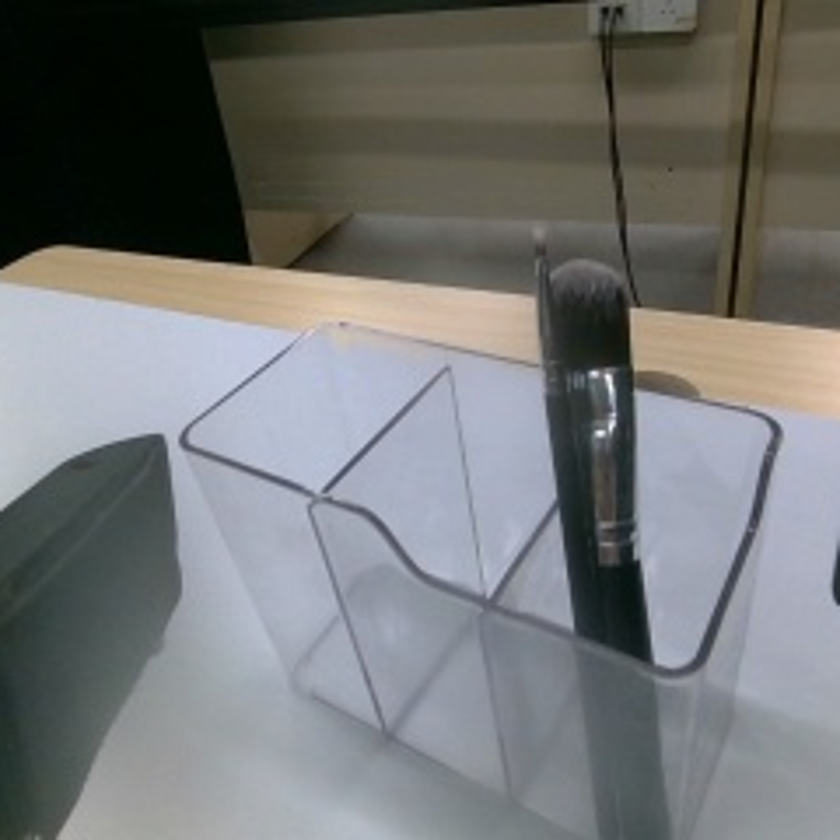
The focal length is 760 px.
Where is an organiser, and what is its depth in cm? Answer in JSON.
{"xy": [372, 453], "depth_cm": 18.1}
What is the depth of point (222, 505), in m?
0.191
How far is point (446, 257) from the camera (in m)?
1.908
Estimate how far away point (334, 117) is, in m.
1.580
